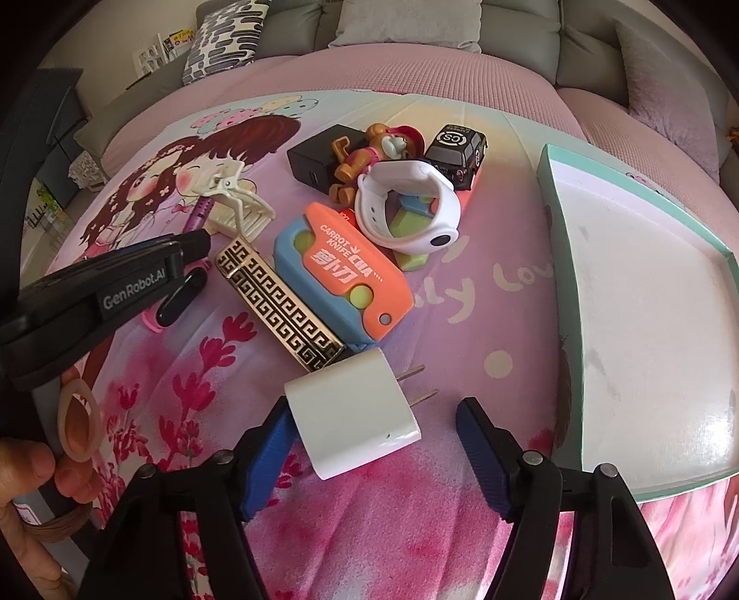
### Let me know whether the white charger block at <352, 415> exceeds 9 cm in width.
No.

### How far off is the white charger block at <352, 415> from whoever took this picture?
9.9 cm.

